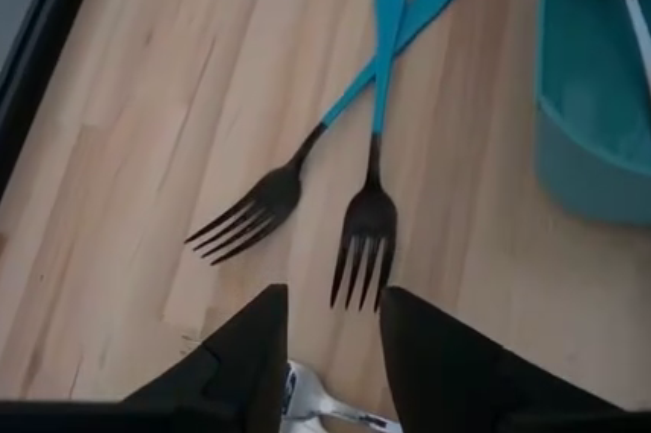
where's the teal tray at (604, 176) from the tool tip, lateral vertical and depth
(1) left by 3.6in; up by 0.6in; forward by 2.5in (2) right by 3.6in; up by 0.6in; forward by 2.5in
2
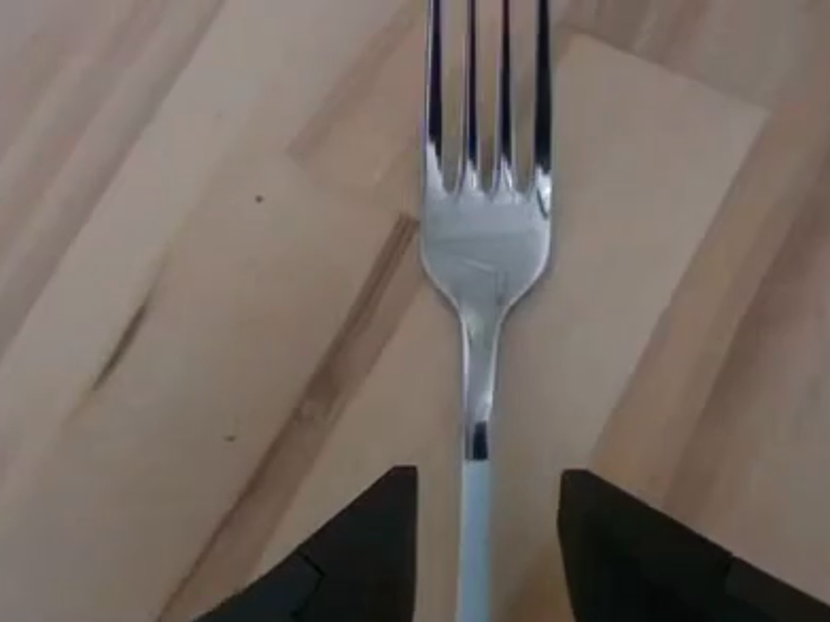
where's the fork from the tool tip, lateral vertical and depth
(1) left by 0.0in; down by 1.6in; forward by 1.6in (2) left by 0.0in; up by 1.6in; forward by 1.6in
2
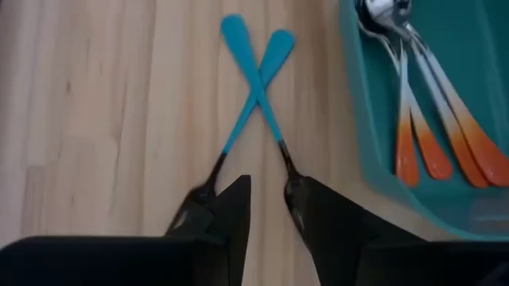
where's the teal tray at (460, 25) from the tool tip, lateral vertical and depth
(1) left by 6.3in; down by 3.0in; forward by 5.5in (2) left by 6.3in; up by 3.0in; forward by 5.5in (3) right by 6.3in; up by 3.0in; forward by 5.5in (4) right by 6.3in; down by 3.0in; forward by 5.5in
3
